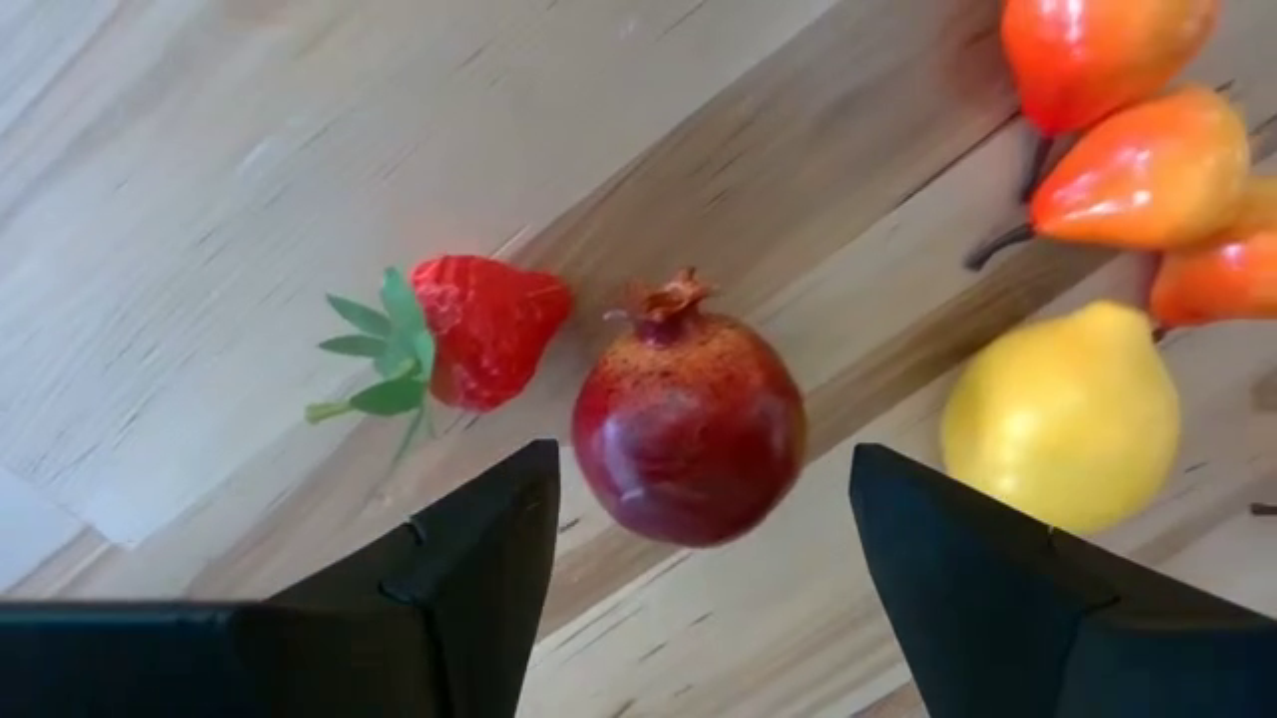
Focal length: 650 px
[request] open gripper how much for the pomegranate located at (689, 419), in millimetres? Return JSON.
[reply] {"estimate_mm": 44}
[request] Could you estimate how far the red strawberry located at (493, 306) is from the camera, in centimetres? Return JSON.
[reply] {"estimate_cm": 12.2}
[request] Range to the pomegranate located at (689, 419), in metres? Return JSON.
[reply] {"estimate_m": 0.115}
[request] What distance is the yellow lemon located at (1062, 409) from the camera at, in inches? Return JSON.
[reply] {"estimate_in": 5.1}
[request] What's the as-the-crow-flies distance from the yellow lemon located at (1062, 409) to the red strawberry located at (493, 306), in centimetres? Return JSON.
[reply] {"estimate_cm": 11.5}
